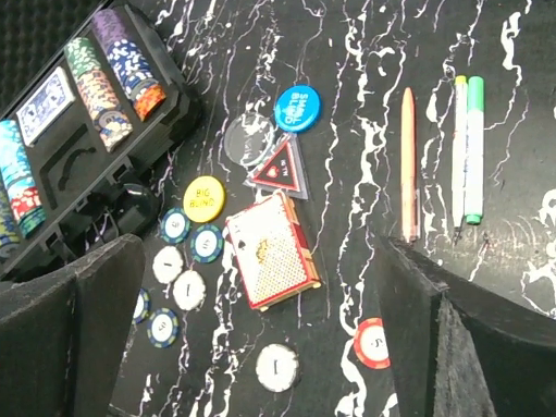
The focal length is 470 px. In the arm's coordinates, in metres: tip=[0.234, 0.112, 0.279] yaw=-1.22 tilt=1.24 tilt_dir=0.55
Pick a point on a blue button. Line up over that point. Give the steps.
Blue button: pixel (297, 110)
Spot straight below the gripper: (436, 301)
Error right in the image ~ -0.114 m
Error up in the image ~ 0.193 m
Image right, in the arm's axes = (cos(yaw), sin(yaw)) = (cos(-1.22), sin(-1.22)) = (0.344, -0.939)
Image up, in the arm's axes = (-sin(yaw), cos(yaw)) = (0.939, 0.344)
Move = error right * image right + error up * image up = -0.114 * (0.344, -0.939) + 0.193 * (0.939, 0.344) = (0.142, 0.173) m
Goal = tip + move = (0.234, 0.112) + (0.142, 0.173) = (0.376, 0.285) m
Distance to move = sqrt(0.142**2 + 0.173**2) = 0.224 m
Lined up to begin with (within 0.02 m)? 0.224 >= 0.02, so no
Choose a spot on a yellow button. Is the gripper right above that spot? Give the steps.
Yellow button: pixel (204, 197)
Spot straight below the gripper: (436, 301)
Error right in the image ~ -0.228 m
Error up in the image ~ 0.120 m
Image right, in the arm's axes = (cos(yaw), sin(yaw)) = (cos(-1.22), sin(-1.22)) = (0.344, -0.939)
Image up, in the arm's axes = (-sin(yaw), cos(yaw)) = (0.939, 0.344)
Move = error right * image right + error up * image up = -0.228 * (0.344, -0.939) + 0.120 * (0.939, 0.344) = (0.034, 0.255) m
Goal = tip + move = (0.234, 0.112) + (0.034, 0.255) = (0.268, 0.367) m
Distance to move = sqrt(0.034**2 + 0.255**2) = 0.257 m
Lined up (within 0.02 m)? 0.257 >= 0.02, so no
